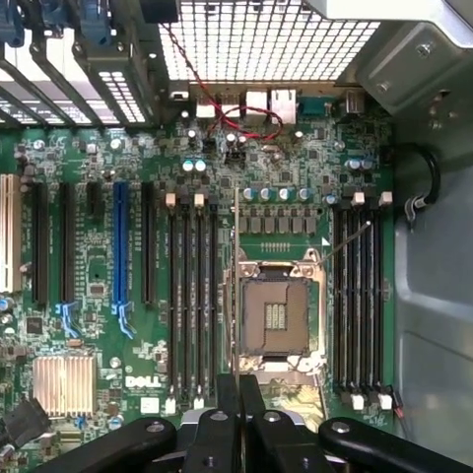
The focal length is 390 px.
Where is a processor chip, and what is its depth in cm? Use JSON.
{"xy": [276, 304], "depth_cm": 29.3}
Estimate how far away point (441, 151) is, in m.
0.238
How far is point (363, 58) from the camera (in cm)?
22.6
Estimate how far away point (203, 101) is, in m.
0.280
